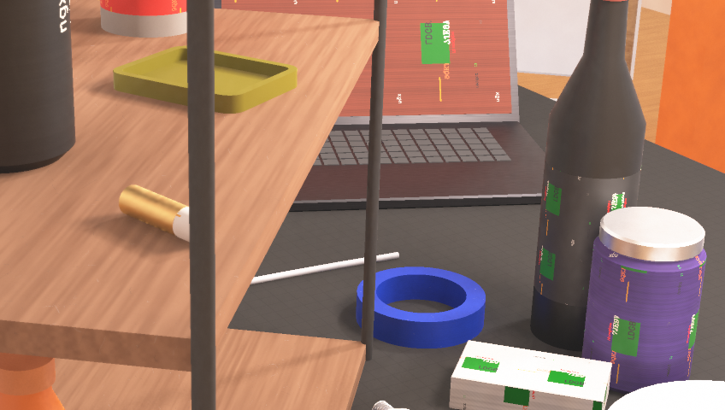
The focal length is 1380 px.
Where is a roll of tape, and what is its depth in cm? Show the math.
Position in the image: (425, 325)
Endpoints: (375, 305), (484, 310)
Size in pixels = sqrt((484 - 375)^2 + (310 - 305)^2) = 109 px
Real size ≈ 9.0 cm
Distance = focal length * real size / size in pixels = 1380 * 9.0 / 109 = 113.9 cm
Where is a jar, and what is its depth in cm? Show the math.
Position in the image: (645, 296)
Endpoints: (635, 390), (654, 208)
Size in pixels = sqrt((654 - 635)^2 + (390 - 208)^2) = 183 px
Real size ≈ 14.1 cm
Distance = focal length * real size / size in pixels = 1380 * 14.1 / 183 = 106.3 cm
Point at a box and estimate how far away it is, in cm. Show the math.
Position in the image: (527, 380)
Endpoints: (453, 373), (607, 397)
Size in pixels = sqrt((607 - 453)^2 + (397 - 373)^2) = 156 px
Real size ≈ 11.3 cm
Distance = focal length * real size / size in pixels = 1380 * 11.3 / 156 = 100.0 cm
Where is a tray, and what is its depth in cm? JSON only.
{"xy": [232, 79], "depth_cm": 83.5}
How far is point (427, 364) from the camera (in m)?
1.092
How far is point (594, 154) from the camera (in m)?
1.059
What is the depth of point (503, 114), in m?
1.639
